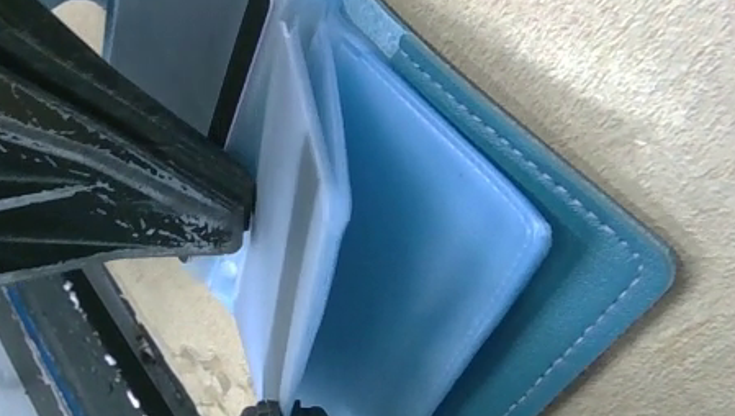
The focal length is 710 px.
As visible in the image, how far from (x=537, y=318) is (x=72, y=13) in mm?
185

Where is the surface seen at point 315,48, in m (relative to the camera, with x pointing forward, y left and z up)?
(0.147, 0.011, 0.032)

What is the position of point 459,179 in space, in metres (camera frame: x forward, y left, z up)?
(0.127, -0.016, 0.005)

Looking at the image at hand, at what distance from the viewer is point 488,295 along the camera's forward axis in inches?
4.90

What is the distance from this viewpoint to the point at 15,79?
0.125m

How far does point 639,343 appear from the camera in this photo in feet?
0.375

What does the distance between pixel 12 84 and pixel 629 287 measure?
109 millimetres

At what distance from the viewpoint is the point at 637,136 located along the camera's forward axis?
0.354ft

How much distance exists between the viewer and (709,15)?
0.098 m

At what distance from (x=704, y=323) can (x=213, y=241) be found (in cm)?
9.8

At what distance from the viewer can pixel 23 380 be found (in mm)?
360

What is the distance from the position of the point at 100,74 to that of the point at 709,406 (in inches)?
4.86

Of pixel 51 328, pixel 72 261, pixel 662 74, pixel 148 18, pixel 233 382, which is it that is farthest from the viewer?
pixel 51 328

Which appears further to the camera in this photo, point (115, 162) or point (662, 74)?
point (115, 162)

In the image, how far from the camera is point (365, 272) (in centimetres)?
15.0

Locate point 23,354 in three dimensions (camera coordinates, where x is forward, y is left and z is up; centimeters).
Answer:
(34.9, 17.9, -7.6)

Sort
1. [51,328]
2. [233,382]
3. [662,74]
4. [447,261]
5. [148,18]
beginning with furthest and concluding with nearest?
[51,328], [233,382], [148,18], [447,261], [662,74]

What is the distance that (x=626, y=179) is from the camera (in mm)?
110

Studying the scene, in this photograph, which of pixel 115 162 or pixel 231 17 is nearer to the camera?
pixel 115 162

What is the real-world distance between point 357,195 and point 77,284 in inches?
7.50

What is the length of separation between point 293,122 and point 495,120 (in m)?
0.042

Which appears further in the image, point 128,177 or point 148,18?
point 148,18

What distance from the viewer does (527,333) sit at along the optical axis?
0.410 ft
